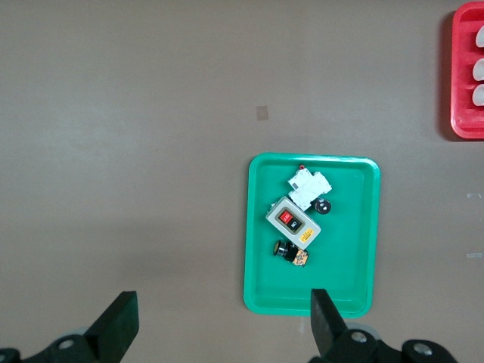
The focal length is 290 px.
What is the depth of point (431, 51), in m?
0.594
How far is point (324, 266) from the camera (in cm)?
62.0
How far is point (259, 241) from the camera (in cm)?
61.8
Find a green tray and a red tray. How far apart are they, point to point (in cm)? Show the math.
Green tray: at (340, 266), depth ≈ 61.9 cm
Red tray: at (466, 115), depth ≈ 59.5 cm
Difference across the image ≈ 40.3 cm
Depth difference = 61.9 − 59.5 = 2.4 cm
Straight-line distance = √(difference across the image² + depth difference²) = √(40.3² + 2.4²) = 40.4 cm
